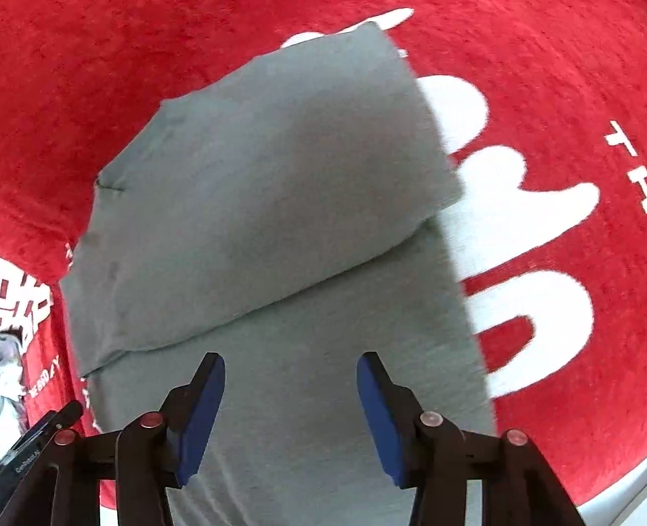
Guess how far point [328, 58] is from the lens. Roughly is fine. Answer in a sentence.
From where the picture was taken, point [328, 58] is about 20cm away.

How far into the scene is point [379, 108], counting from the camera? Roughly is fine. Answer in a sentence.
From the viewpoint of this photo, point [379, 108] is 17cm away.

If I drew a straight line from point [328, 58] to point [304, 145], how long would it be? Roughly is fine. Answer in a sentence.
Going straight from point [328, 58] to point [304, 145] covers 8cm.

